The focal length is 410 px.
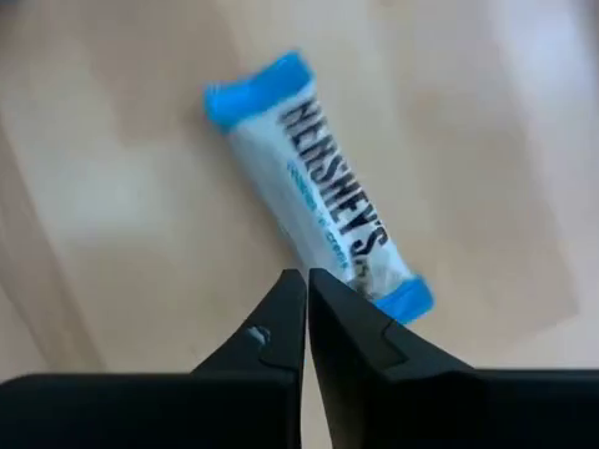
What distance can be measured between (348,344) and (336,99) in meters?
0.086

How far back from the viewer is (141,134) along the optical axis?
122 mm

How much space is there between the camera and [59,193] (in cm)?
11.9

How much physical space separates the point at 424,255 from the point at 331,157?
0.047 meters

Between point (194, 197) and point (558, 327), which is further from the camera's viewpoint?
point (558, 327)

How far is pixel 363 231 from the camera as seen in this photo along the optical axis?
12.9 centimetres

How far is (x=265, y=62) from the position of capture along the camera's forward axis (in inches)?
5.00

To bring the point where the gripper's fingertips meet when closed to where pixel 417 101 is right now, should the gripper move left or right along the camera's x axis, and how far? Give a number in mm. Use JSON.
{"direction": "right", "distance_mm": 35}

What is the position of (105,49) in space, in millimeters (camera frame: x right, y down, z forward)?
(-59, -53, 119)

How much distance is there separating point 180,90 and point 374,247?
7.8cm

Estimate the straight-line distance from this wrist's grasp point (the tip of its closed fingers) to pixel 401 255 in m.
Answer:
0.043

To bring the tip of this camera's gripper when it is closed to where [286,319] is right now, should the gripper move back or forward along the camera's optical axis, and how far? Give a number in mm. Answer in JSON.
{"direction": "back", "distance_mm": 35}

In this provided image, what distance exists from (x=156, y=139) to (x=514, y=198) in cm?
12.2

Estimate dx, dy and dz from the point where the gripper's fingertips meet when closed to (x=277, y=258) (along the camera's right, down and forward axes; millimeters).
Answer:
(-11, -7, 22)

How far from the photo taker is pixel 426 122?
13.7 centimetres

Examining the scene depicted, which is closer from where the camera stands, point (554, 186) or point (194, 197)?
point (194, 197)

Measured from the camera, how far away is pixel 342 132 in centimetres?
13.3

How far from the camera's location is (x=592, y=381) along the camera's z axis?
0.037 meters

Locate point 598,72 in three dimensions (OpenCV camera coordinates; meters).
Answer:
(0.104, -0.053, 0.147)

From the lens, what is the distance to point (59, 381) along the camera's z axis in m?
0.033

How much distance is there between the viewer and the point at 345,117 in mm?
133

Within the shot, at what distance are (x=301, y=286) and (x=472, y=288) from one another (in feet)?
0.256

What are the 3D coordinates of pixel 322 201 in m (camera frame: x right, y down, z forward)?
(0.007, -0.007, 0.126)

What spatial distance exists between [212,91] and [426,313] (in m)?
0.101

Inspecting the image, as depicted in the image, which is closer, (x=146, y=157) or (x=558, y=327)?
(x=146, y=157)
